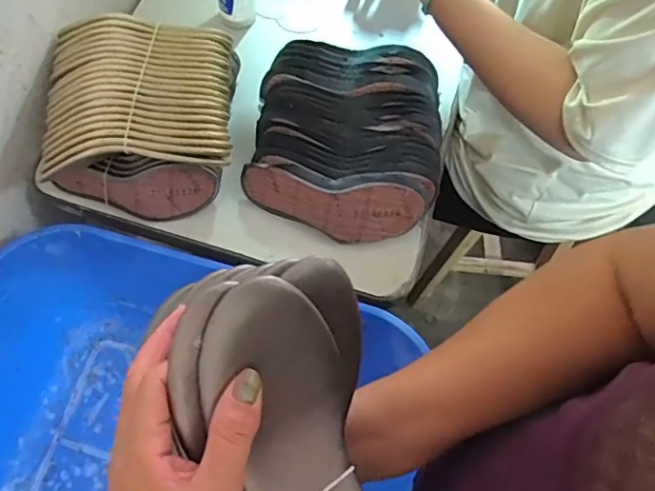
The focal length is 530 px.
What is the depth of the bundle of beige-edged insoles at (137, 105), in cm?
67.7
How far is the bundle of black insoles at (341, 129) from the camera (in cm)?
69.4
